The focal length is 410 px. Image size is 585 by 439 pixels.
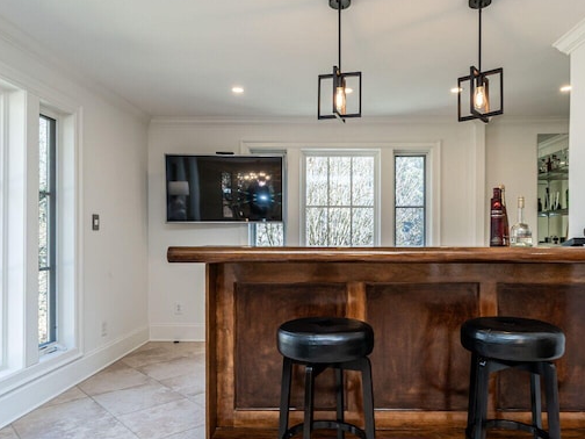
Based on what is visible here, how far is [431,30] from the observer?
256 centimetres

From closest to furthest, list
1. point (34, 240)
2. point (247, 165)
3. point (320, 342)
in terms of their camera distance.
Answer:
point (320, 342), point (34, 240), point (247, 165)

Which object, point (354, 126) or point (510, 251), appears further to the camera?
point (354, 126)

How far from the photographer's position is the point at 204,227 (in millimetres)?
4466

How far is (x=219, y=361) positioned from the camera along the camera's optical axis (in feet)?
6.51

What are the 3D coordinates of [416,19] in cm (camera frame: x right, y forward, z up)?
(72, 242, 116)

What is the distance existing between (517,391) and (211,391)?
58.4 inches

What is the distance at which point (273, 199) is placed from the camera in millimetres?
4258

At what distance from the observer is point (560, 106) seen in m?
3.93

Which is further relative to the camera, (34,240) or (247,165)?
(247,165)

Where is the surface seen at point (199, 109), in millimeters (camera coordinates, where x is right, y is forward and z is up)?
(-935, 4197, 1094)

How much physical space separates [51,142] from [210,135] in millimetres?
1645

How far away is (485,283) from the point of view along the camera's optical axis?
6.39 feet

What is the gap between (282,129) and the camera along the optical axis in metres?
4.51

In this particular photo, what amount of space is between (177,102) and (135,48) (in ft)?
3.83

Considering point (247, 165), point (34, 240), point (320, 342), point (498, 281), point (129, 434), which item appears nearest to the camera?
point (320, 342)

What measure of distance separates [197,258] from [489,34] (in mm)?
2259

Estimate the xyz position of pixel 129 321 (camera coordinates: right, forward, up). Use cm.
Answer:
(-161, 407, -101)

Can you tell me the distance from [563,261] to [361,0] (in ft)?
5.33

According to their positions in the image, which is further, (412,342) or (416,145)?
(416,145)

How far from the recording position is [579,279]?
1.96m

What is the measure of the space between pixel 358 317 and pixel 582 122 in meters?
1.81

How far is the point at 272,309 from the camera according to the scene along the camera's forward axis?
6.55ft
